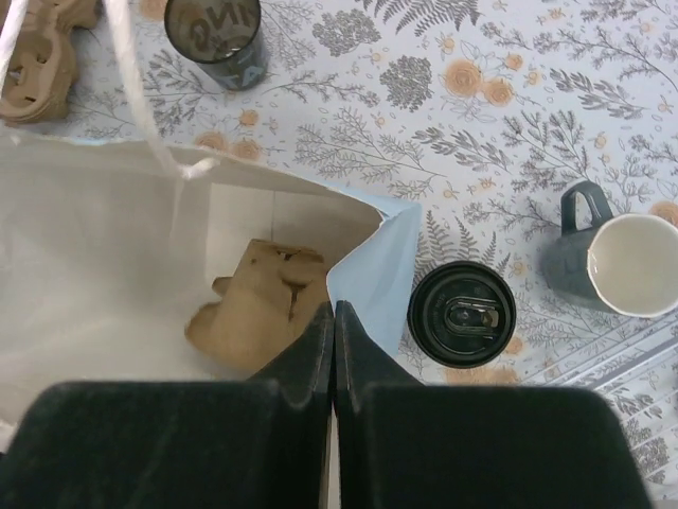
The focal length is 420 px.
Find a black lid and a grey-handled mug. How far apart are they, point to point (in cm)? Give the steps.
Black lid: pixel (462, 306), depth ≈ 33.8 cm
Grey-handled mug: pixel (616, 265), depth ≈ 35.4 cm
Difference in the image plane ≈ 14.1 cm
Depth difference = 35.4 - 33.8 = 1.6 cm
Total distance = √(difference in the image plane² + depth difference²) = √(14.1² + 1.6²) = 14.2 cm
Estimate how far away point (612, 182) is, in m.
0.439
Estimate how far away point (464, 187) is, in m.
0.446
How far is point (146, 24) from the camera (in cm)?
47.3
